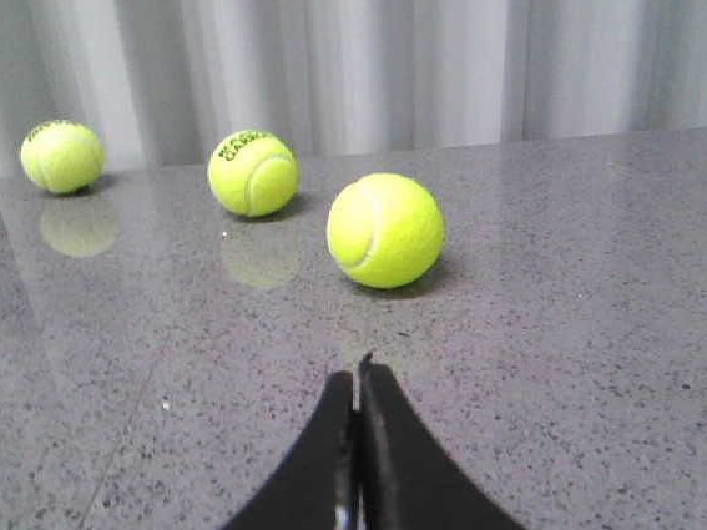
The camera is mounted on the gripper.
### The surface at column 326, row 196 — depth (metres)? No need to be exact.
0.52 m

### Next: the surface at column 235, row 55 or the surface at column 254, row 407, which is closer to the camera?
The surface at column 254, row 407

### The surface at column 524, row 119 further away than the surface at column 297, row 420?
Yes

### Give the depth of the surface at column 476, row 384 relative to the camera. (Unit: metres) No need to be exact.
0.27 m

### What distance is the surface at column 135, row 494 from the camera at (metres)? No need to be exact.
0.22 m

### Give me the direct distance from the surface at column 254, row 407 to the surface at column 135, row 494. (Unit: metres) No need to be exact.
0.06 m

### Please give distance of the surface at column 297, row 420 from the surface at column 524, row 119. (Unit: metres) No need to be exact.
0.51 m

